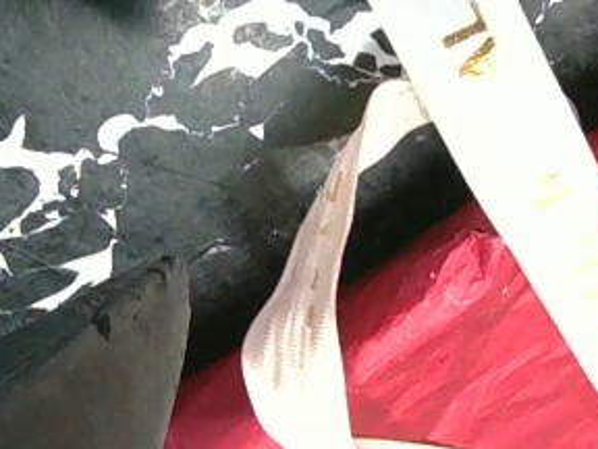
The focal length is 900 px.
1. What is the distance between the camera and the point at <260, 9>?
0.172 m
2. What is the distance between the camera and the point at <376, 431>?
0.218 m
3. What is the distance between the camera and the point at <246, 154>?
0.197 m
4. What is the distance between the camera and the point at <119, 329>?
0.126 m
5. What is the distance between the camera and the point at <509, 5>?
0.168 m
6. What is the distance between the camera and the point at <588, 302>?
0.206 m
